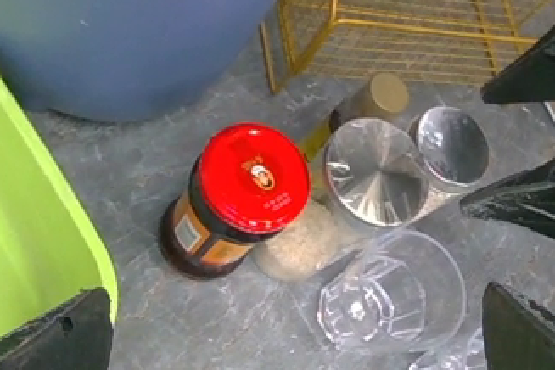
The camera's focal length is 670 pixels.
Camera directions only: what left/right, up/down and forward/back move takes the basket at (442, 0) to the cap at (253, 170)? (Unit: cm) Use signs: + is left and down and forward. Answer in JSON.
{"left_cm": 17.1, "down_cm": 19.5, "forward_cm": -30.3}
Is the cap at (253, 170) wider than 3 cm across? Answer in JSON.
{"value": true}
